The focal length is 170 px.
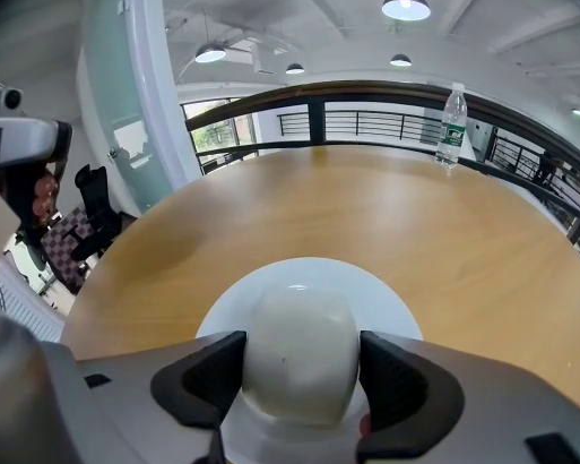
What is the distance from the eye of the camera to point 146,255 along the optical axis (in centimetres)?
22.0

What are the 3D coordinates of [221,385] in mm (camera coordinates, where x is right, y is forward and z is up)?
(-32, 56, -66)

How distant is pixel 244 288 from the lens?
5.35 inches

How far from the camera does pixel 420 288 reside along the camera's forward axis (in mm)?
118

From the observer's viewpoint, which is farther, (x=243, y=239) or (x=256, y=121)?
(x=256, y=121)

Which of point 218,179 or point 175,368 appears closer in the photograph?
point 175,368

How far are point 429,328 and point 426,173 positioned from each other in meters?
0.373

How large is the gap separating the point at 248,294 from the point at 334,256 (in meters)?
0.089

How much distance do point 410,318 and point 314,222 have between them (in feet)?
0.497

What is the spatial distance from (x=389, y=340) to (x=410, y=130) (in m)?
6.151

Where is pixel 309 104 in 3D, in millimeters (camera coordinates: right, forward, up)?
(69, 602, 511)

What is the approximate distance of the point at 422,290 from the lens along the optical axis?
116 mm

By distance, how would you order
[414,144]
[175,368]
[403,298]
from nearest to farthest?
[175,368]
[403,298]
[414,144]

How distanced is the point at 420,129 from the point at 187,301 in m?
6.177

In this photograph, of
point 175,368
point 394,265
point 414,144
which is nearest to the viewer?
point 175,368

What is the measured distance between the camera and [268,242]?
0.197 m

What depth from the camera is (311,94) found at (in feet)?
1.828

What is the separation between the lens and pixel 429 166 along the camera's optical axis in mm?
354

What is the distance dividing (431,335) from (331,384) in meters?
0.090

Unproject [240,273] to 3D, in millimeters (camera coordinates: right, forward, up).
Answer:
(-50, 166, -41)

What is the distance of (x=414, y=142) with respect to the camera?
13.507 ft

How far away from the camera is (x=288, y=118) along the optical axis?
17.995ft

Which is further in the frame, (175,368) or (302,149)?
(302,149)
